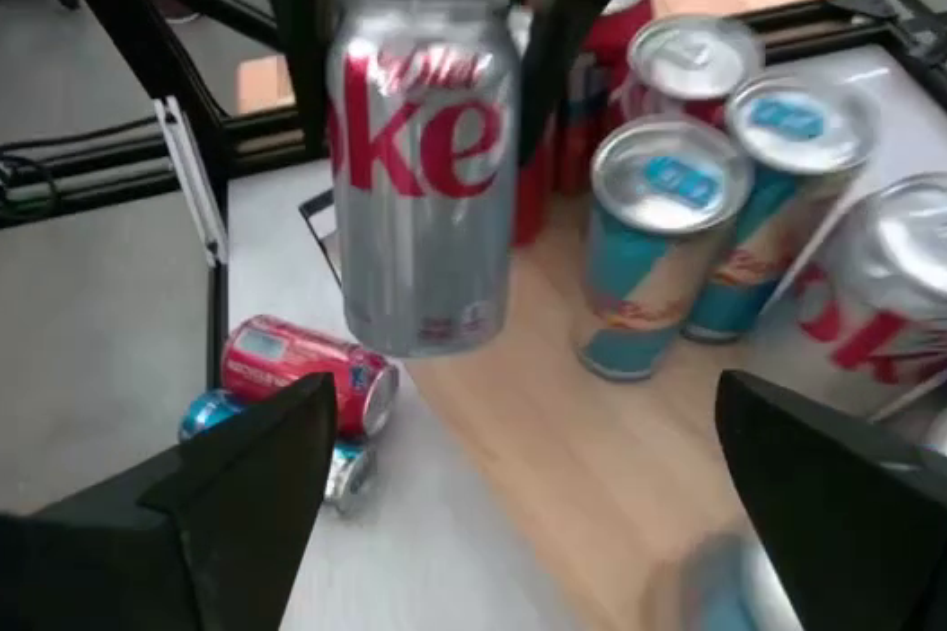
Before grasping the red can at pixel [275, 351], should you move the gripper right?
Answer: No.
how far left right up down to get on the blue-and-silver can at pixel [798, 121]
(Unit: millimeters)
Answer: 106 mm to the right and 44 mm up should do it.
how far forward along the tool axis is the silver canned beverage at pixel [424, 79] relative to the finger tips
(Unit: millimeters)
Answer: Roughly 80 mm ahead of the tips.
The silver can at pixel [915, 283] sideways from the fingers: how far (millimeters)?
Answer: Looks like 130 mm to the right.
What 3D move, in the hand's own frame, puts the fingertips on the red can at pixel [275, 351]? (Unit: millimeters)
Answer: The fingertips will meet the red can at pixel [275, 351] after a gripper-frame move of 156 mm to the left, 123 mm down and 284 mm forward.
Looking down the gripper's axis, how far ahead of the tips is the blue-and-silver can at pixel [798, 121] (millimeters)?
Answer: 123 mm more.
